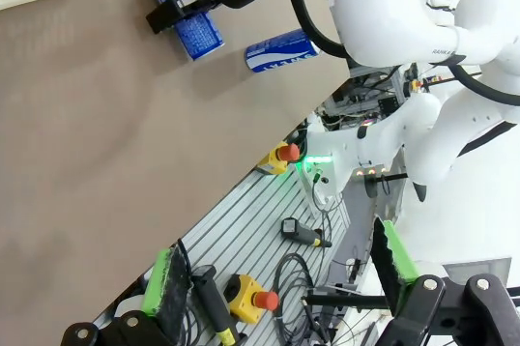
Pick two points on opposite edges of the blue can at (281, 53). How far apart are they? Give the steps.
Physical span ~ 5.0 cm
Edges: (276, 36), (285, 64)
Span in pixels = sqrt((285 - 276)**2 + (64 - 36)**2) = 29 px
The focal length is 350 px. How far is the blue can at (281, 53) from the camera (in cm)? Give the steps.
Distance = focal length * physical span / span in pixels = 350 * 5.0 / 29 = 60.3 cm
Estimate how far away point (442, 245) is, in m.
3.47
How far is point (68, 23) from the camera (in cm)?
34.0
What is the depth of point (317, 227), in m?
1.03
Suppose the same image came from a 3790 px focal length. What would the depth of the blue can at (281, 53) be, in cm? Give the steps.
Distance = focal length * physical span / span in pixels = 3790 * 5.0 / 29 = 653.4 cm
